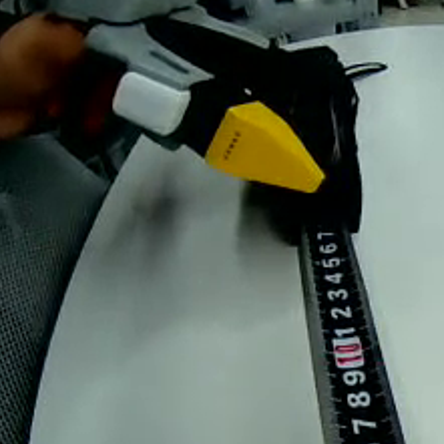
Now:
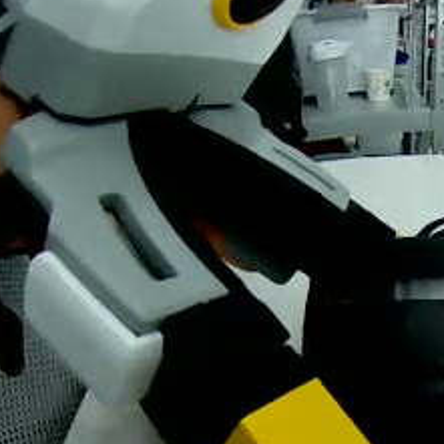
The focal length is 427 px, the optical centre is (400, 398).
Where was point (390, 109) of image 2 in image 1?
[317, 7]
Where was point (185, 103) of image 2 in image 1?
[169, 9]
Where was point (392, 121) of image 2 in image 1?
[319, 16]
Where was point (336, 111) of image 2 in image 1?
[264, 16]
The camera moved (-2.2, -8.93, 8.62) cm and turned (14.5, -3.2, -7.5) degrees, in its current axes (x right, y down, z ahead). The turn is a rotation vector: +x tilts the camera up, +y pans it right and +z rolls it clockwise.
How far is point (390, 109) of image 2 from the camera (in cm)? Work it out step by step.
Match in image 1: (317, 7)
Lens distortion: too large to triangulate
Estimated depth ≈ 77.2 cm
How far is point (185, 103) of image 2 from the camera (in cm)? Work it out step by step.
Match in image 1: (169, 9)
Lens distortion: too large to triangulate
Estimated depth ≈ 8.9 cm
